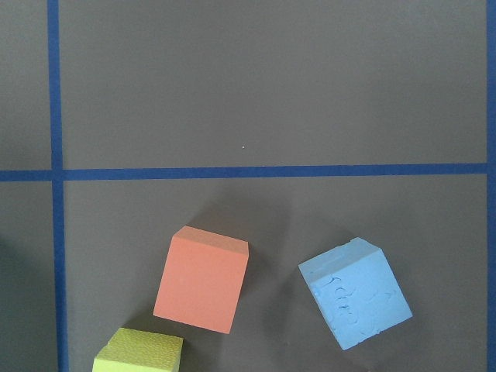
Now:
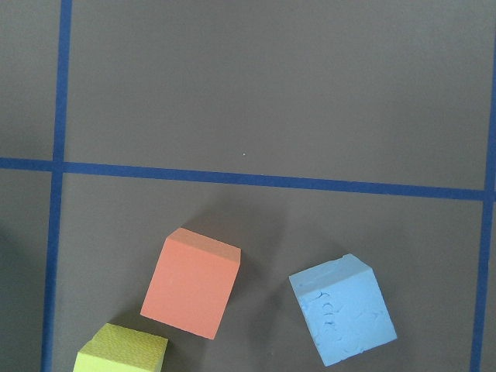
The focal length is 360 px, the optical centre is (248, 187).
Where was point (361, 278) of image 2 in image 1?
[371, 260]
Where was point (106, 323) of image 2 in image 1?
[120, 327]
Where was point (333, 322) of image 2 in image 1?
[347, 306]
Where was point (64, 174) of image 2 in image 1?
[64, 182]
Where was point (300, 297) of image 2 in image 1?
[311, 284]
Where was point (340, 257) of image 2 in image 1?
[348, 242]
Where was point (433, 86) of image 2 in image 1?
[427, 62]
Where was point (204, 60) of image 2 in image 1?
[195, 56]
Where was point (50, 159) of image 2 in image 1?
[49, 168]
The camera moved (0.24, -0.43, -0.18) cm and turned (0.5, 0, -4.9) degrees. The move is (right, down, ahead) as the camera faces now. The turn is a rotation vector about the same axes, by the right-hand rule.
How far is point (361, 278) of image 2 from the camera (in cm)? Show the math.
Same point in image 1: (371, 260)
Lens distortion: small
Without the rotation = (371, 260) rotated by (-0.5, 0, 4.9) degrees = (364, 274)
Disparity in y = 274 − 278 = -4 px, too small to triangulate
Estimated depth ≈ 27.8 cm
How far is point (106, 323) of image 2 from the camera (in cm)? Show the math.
Same point in image 1: (120, 327)
Lens distortion: small
Without the rotation = (120, 327) rotated by (-0.5, 0, 4.9) degrees = (108, 319)
Disparity in y = 319 − 323 = -4 px, too small to triangulate
Estimated depth ≈ 33.1 cm
